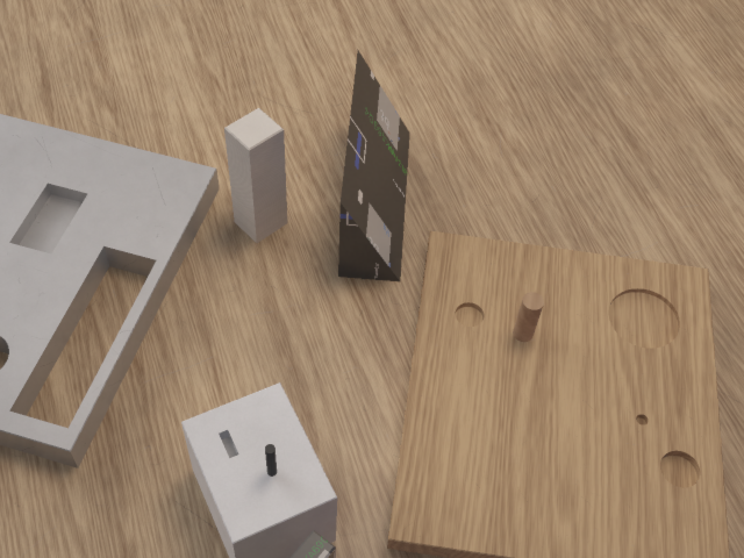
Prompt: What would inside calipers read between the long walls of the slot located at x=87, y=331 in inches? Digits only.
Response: 1.3

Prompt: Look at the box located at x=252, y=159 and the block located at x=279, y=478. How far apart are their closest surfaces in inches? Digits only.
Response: 5.0

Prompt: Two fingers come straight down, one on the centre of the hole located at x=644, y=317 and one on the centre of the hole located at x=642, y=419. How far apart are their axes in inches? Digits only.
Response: 2.6

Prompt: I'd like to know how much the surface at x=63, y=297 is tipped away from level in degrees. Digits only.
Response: 0

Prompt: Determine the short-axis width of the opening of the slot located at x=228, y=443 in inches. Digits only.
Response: 0.2

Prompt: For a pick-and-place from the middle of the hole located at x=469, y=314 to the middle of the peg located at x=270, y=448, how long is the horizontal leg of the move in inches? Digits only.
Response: 6.2

